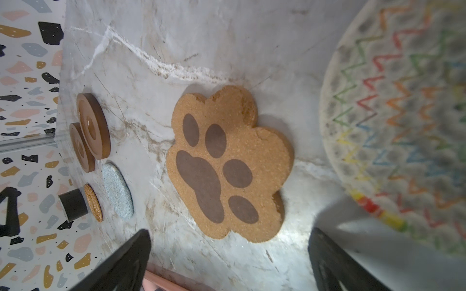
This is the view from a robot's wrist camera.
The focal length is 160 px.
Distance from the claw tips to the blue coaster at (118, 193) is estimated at 27.2 cm.
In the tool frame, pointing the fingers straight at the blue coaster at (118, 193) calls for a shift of 19.0 cm left and 11.2 cm down.
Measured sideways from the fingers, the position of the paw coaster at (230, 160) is 0.2 cm right.
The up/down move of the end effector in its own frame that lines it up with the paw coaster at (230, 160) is 2.6 cm up.
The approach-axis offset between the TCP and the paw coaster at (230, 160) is 3.7 cm.
